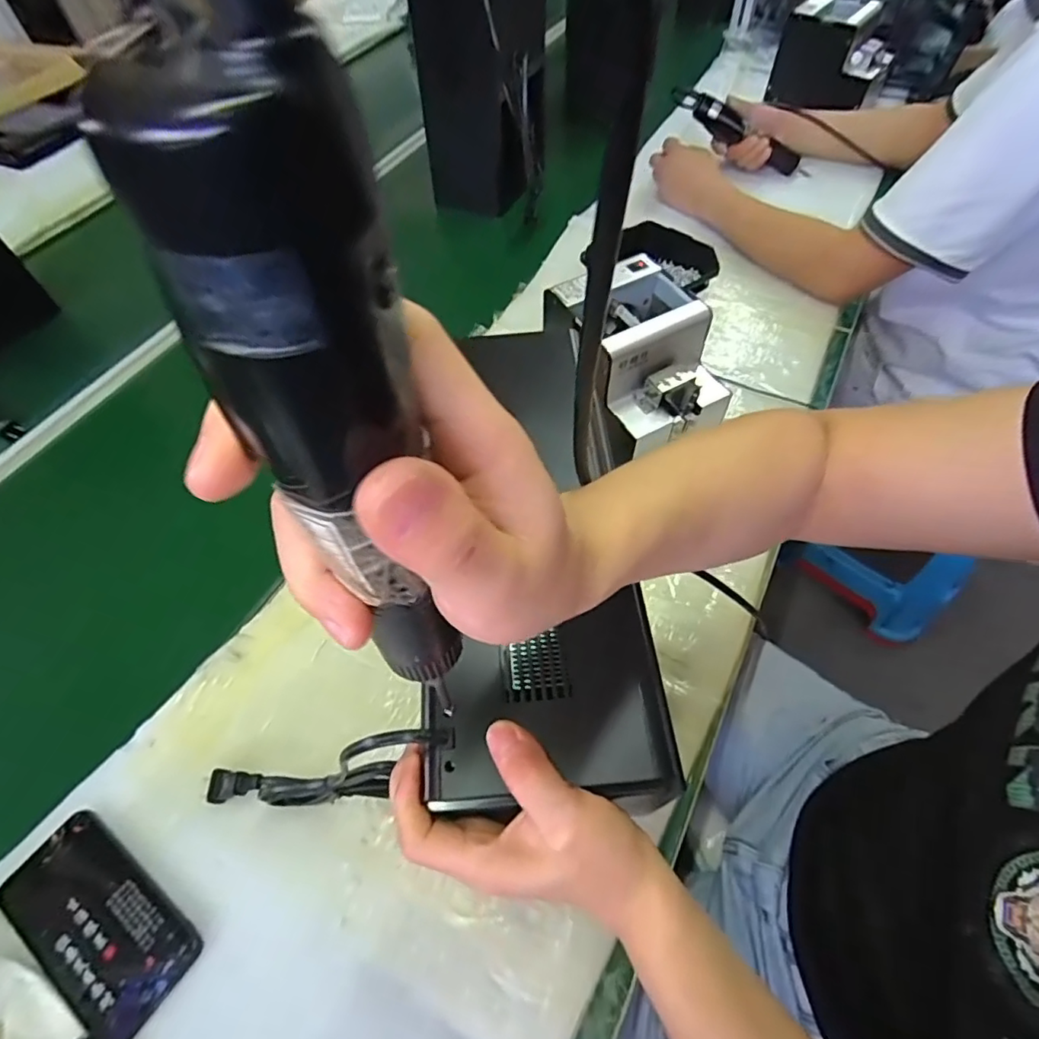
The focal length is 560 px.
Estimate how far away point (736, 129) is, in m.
0.90
